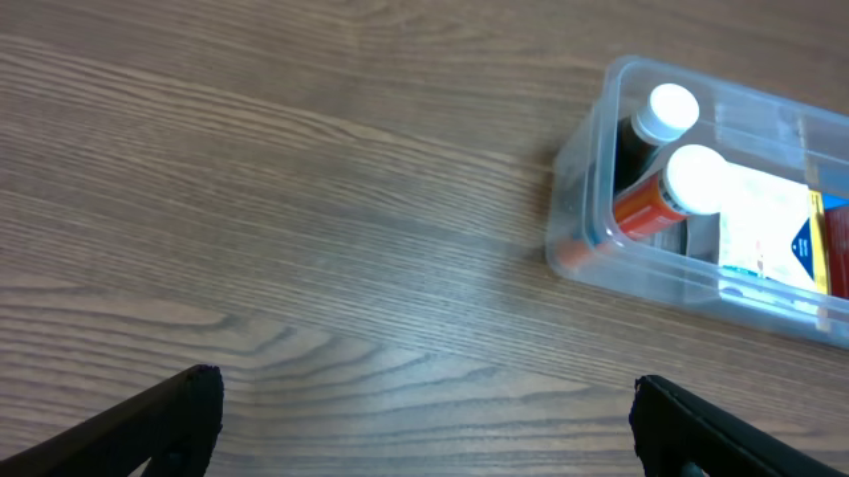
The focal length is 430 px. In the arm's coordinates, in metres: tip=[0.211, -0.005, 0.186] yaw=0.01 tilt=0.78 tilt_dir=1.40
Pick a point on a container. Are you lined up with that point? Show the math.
Container: at (779, 137)
Spot straight below the gripper: (373, 381)
Gap right in the picture ≈ 0.273 m
Gap up in the picture ≈ 0.165 m
Picture right, in the arm's axes = (cos(yaw), sin(yaw)) = (cos(0.01), sin(0.01)) = (1.000, 0.010)
Picture up, in the arm's axes = (-sin(yaw), cos(yaw)) = (-0.010, 1.000)
Move = gap right × picture right + gap up × picture up = 0.273 × (1.000, 0.010) + 0.165 × (-0.010, 1.000) = (0.271, 0.168) m
New position = tip + move = (0.211, -0.005) + (0.271, 0.168) = (0.482, 0.163) m
Distance to move = √(0.271² + 0.168²) = 0.319 m
Lined up (within 0.02 m)? 0.319 ≥ 0.02, so no
